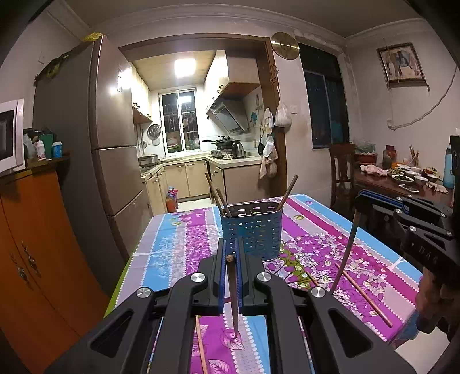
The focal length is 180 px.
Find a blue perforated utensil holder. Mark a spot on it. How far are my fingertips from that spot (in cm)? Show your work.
Where the fingertips would meet: at (229, 242), depth: about 13.1 cm
Blue perforated utensil holder: at (256, 222), depth: about 39.7 cm
Forward = object depth - fingertip depth = 39.7 - 13.1 = 26.6 cm
Right of the fingertips: about 6.1 cm
Down from the fingertips: about 2.6 cm
Total distance = sqrt(forward^2 + right^2 + down^2) = sqrt(26.6^2 + 6.1^2 + 2.6^2) = 27.4 cm
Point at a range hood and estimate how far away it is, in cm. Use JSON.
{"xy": [227, 113], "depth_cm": 240.7}
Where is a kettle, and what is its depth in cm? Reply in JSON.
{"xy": [238, 152], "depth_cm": 219.2}
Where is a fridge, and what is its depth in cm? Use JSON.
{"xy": [107, 183], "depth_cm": 74.6}
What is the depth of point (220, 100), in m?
2.217
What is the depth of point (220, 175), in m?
1.973
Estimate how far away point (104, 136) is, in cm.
71.8
